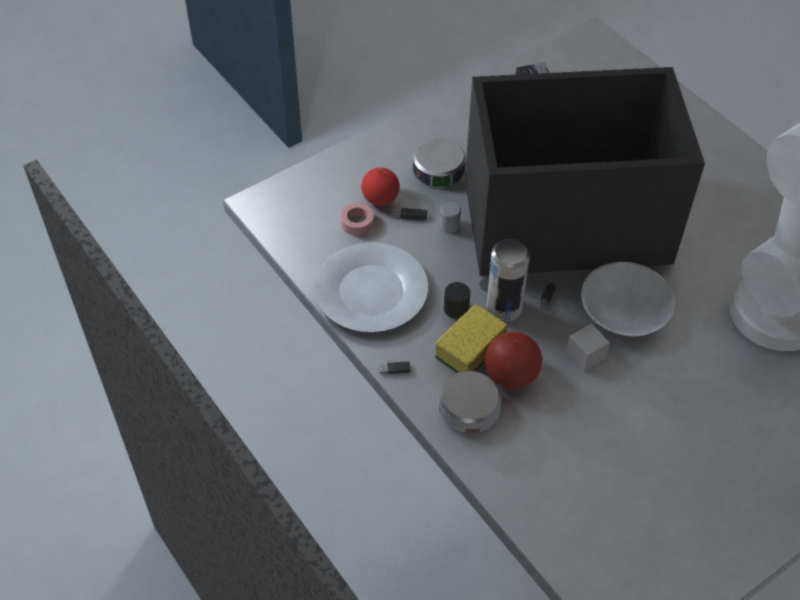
(1) The plug at (409, 213) vs the can at (469, 402), which is nearer the lens?
Solution: the can
(2) Which lies at a shorter distance from the camera: the point at (75, 543) or the cylinder at (456, 300)?
Solution: the cylinder at (456, 300)
(3) The point at (50, 220) is how far from the camera, in feet? Round it. Don't use digits.
Solution: five feet
(4) Is it the case that the point at (718, 5) lies farther from the camera than the sponge at (469, 340)? Return a boolean.
Solution: true
